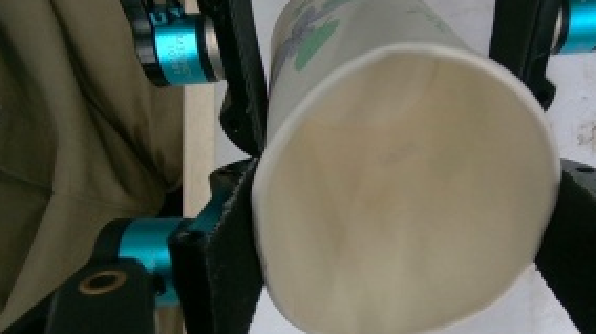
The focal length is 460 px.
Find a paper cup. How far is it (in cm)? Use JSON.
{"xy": [406, 181], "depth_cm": 12.6}
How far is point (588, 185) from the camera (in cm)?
8.5
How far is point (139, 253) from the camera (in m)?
0.074
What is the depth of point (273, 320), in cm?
19.9
